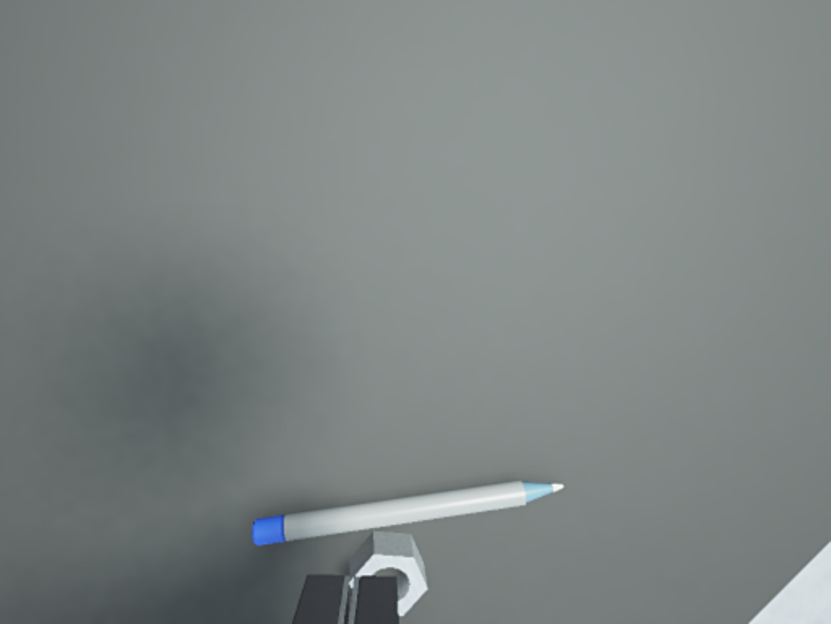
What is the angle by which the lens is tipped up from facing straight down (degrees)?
14°
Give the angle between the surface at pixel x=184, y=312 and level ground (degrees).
0°
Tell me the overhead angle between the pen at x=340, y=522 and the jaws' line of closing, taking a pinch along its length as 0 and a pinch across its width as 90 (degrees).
8°
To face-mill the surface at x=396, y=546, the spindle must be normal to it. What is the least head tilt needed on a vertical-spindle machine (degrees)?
90°
